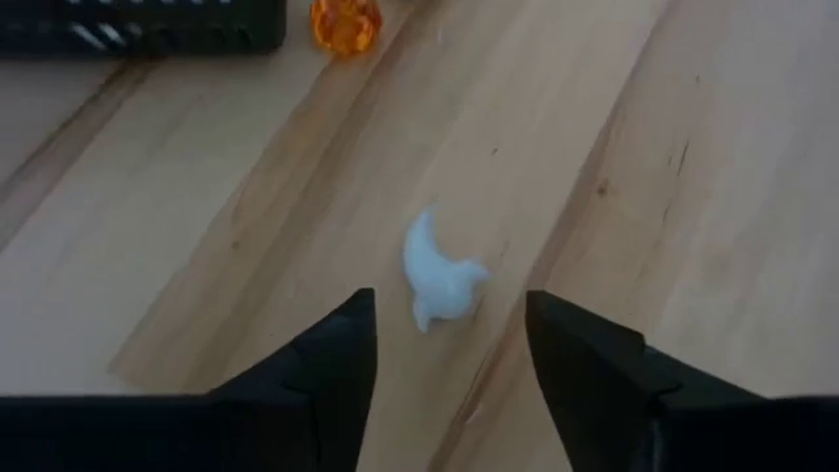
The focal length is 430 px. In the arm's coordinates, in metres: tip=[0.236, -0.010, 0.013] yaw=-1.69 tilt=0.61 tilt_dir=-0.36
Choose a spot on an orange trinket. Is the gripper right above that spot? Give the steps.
Orange trinket: pixel (345, 20)
Going straight down, the gripper lands at: (443, 319)
Offset right in the image ≈ -0.034 m
Offset up in the image ≈ 0.096 m
Image right, in the arm's axes = (cos(yaw), sin(yaw)) = (cos(-1.69), sin(-1.69)) = (-0.119, -0.993)
Image up, in the arm's axes = (-sin(yaw), cos(yaw)) = (0.993, -0.119)
Move = offset right · image right + offset up · image up = -0.034 · (-0.119, -0.993) + 0.096 · (0.993, -0.119) = (0.099, 0.022) m
Target = tip + move = (0.236, -0.010) + (0.099, 0.022) = (0.335, 0.012) m
Length of the move = √(0.099² + 0.022²) = 0.101 m
Lined up (within 0.02 m)? 0.101 ≥ 0.02, so no
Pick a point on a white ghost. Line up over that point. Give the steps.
White ghost: pixel (443, 279)
Going straight down, the gripper lands at: (443, 319)
Offset right in the image ≈ 0.000 m
Offset up in the image ≈ 0.012 m
Image right, in the arm's axes = (cos(yaw), sin(yaw)) = (cos(-1.69), sin(-1.69)) = (-0.119, -0.993)
Image up, in the arm's axes = (-sin(yaw), cos(yaw)) = (0.993, -0.119)
Move = offset right · image right + offset up · image up = 0.000 · (-0.119, -0.993) + 0.012 · (0.993, -0.119) = (0.012, -0.001) m
Target = tip + move = (0.236, -0.010) + (0.012, -0.001) = (0.248, -0.011) m
Length of the move = √(0.012² + (-0.001)²) = 0.012 m
Lined up before moving (within 0.02 m)? 0.012 < 0.02, so yes
